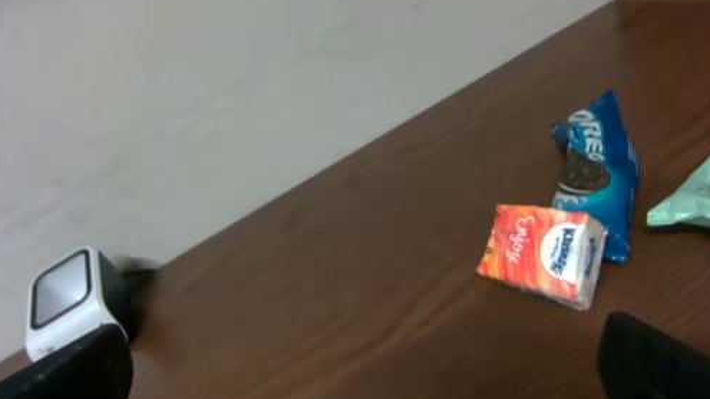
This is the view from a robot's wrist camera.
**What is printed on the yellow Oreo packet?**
The Oreo packet is blue, not yellow, and it shows the Oreo name and a dark cookie.

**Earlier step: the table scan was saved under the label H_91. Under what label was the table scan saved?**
The table scan was saved under the label H_91.

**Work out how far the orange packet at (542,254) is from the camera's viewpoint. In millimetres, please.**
283

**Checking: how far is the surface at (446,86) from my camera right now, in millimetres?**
637

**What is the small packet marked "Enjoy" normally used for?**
Holding tissues

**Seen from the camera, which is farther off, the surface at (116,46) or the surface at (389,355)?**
surface at (116,46)

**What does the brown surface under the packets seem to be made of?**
Wood or wood-look material

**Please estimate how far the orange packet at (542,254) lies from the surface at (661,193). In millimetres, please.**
120

